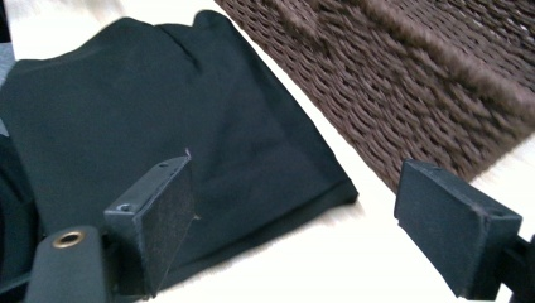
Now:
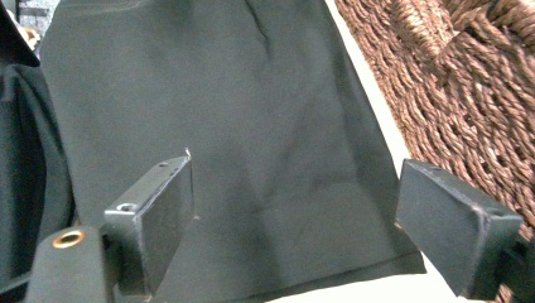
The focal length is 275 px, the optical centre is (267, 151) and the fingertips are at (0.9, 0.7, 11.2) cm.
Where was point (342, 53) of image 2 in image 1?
[256, 59]
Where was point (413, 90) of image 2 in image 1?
[313, 69]
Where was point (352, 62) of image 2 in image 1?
[266, 64]
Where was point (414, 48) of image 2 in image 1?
[303, 39]
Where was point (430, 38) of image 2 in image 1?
[308, 26]
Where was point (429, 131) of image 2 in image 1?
[333, 94]
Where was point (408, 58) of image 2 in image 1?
[302, 48]
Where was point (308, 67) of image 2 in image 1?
[230, 70]
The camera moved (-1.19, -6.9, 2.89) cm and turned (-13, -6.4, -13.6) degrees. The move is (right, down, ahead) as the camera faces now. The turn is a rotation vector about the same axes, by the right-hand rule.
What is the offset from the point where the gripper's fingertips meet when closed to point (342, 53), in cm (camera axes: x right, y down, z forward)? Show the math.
In image 1: (256, 59)
Lens distortion: small
Corrected for the turn = (256, 59) rotated by (13, 6.4, 13.6) degrees = (320, -14)
Parallax in y = -14 − 53 = -67 px
Pixels from centre = -14 − 151 = -165 px
Depth = (focal length × move down − pixels from centre × move ahead) ÷ parallax = (275 × (-6.9) − (-165) × 2.89) ÷ (-67) = (-1897.5 − (-476.85)) ÷ (-67) = -1420.65 ÷ (-67) = 21.2 cm
Right of the camera = (x − centre x) × depth ÷ focal length = (342 − 267) × 21.2 ÷ 275 = 5.8 cm
Down from the camera = (y − centre y) × depth ÷ focal length = (53 − 151) × 21.2 ÷ 275 = -7.6 cm
From the fingertips = (right, down, depth) − fingertips = (5.8, -7.6, 21.2) − (0.9, 0.7, 11.2) = (4.9, -8.3, 10.0) cm
Between the fingers? no
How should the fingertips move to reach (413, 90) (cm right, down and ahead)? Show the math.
In image 1: (313, 69)
Lens distortion: small
Corrected for the turn = (313, 69) rotated by (13, 6.4, 13.6) degrees = (380, 11)
Parallax in y = 11 − 90 = -79 px
Pixels from centre = 11 − 151 = -140 px
Depth = (focal length × move down − pixels from centre × move ahead) ÷ parallax = (275 × (-6.9) − (-140) × 2.89) ÷ (-79) = (-1897.5 − (-404.6)) ÷ (-79) = -1492.9 ÷ (-79) = 18.9 cm
Right of the camera = (x − centre x) × depth ÷ focal length = (413 − 267) × 18.9 ÷ 275 = 10.0 cm
Down from the camera = (y − centre y) × depth ÷ focal length = (90 − 151) × 18.9 ÷ 275 = -4.2 cm
From the fingertips = (right, down, depth) − fingertips = (10.0, -4.2, 18.9) − (0.9, 0.7, 11.2) = (9.1, -4.9, 7.7) cm
Between the fingers? no
